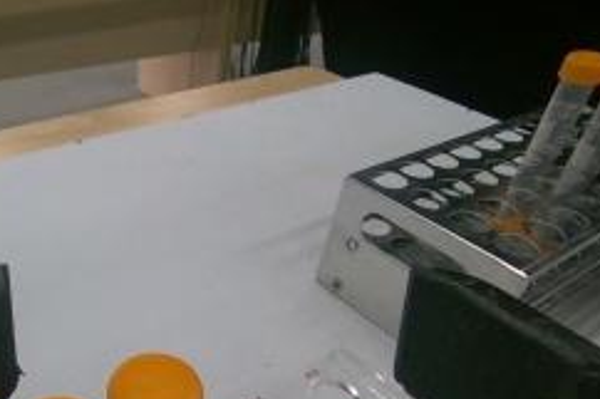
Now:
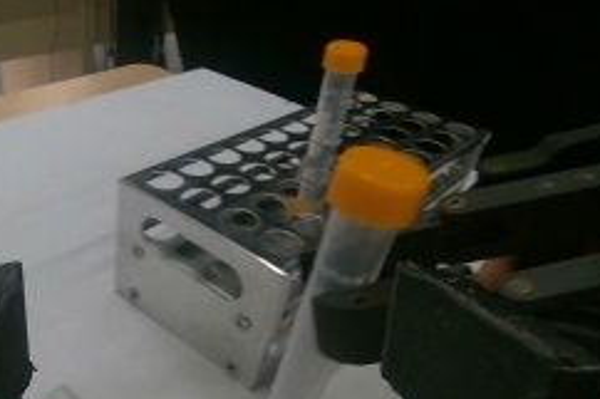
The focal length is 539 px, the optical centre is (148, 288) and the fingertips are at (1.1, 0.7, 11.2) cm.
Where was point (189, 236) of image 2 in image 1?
[418, 234]
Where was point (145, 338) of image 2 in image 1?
[348, 325]
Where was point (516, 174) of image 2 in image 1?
out of view
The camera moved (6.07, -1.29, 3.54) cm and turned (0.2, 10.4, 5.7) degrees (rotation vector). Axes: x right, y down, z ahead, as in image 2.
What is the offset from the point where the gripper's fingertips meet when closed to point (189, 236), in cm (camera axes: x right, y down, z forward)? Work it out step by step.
In image 1: (418, 234)
Lens distortion: small
With the camera's turn undone = (418, 234) rotated by (-0.2, -10.4, -5.7) degrees = (299, 219)
Parallax in x = 299 - 189 = 110 px
Pixels from centre = 299 - 148 = 151 px
Depth = (focal length * move right - pixels from centre * move ahead) / parallax = (539 * 6.07 - 151 * 3.54) / 110 = (3271.73 - 534.54) / 110 = 2737.19 / 110 = 24.9 cm
Right of the camera = (x - centre x) * depth / focal length = (189 - 148) * 24.9 / 539 = 1.9 cm
Down from the camera = (y - centre y) * depth / focal length = (236 - 288) * 24.9 / 539 = -2.4 cm
From the fingertips = (right, down, depth) - fingertips = (1.9, -2.4, 24.9) - (1.1, 0.7, 11.2) = (0.8, -3.1, 13.7) cm
If I closed now, would that point be between the fingertips? no
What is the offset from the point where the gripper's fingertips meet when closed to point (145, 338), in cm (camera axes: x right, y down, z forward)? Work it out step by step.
In image 1: (348, 325)
Lens distortion: small
With the camera's turn undone = (348, 325) rotated by (-0.2, -10.4, -5.7) degrees = (245, 311)
Parallax in x = 245 - 145 = 100 px
Pixels from centre = 245 - 148 = 97 px
Depth = (focal length * move right - pixels from centre * move ahead) / parallax = (539 * 6.07 - 97 * 3.54) / 100 = (3271.73 - 343.38) / 100 = 2928.35 / 100 = 29.3 cm
Right of the camera = (x - centre x) * depth / focal length = (145 - 148) * 29.3 / 539 = -0.2 cm
Down from the camera = (y - centre y) * depth / focal length = (338 - 288) * 29.3 / 539 = 2.7 cm
From the fingertips = (right, down, depth) - fingertips = (-0.2, 2.7, 29.3) - (1.1, 0.7, 11.2) = (-1.3, 2.0, 18.1) cm
If I closed now, would that point be between the fingertips? no
